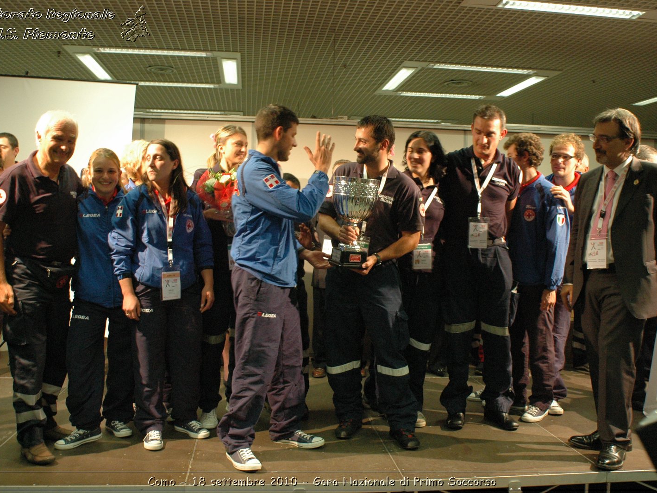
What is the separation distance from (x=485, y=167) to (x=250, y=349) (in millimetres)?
1700

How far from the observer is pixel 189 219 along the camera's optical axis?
9.17ft

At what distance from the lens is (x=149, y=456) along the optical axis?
2508 mm

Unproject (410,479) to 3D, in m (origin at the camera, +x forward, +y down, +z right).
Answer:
(2.32, 1.05, 0.37)

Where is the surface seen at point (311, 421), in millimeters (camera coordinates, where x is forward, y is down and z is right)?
(3056, 1039, -100)

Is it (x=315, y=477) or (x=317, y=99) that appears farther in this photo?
(x=317, y=99)

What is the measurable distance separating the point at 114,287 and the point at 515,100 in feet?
23.5

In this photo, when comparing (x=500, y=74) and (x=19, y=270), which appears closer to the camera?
(x=19, y=270)

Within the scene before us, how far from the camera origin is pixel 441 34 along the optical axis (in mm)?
5393

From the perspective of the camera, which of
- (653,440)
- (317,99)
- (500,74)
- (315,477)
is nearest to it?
(653,440)

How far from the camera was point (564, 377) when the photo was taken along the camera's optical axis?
4.31 meters

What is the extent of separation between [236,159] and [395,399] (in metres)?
1.64

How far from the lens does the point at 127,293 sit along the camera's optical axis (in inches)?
102

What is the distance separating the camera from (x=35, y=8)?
15.6 ft

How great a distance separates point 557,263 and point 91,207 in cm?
268

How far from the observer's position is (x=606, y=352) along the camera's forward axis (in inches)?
101

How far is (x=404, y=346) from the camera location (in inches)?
109

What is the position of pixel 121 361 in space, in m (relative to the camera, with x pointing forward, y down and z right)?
(2.77, 0.62, -1.12)

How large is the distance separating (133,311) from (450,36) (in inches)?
175

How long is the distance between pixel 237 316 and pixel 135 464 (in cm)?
84

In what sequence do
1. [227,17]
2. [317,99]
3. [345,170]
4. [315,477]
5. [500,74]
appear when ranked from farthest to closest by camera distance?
1. [317,99]
2. [500,74]
3. [227,17]
4. [345,170]
5. [315,477]

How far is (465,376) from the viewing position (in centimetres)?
299

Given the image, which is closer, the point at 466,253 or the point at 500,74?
the point at 466,253
